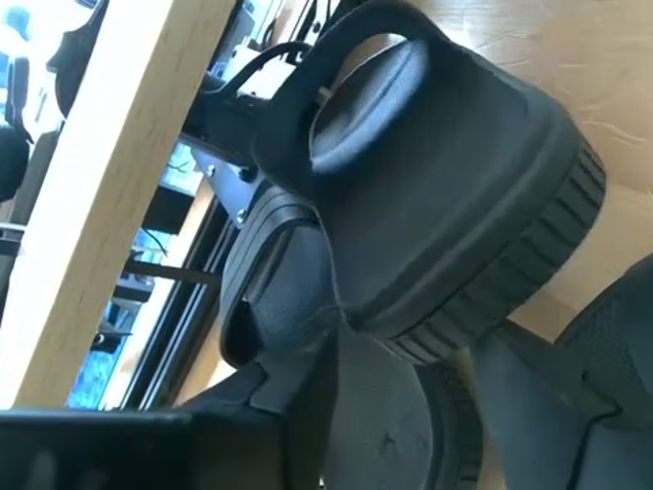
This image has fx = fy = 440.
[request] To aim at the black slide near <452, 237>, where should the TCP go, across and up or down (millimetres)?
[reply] Right: 7 millimetres, then up: 27 millimetres
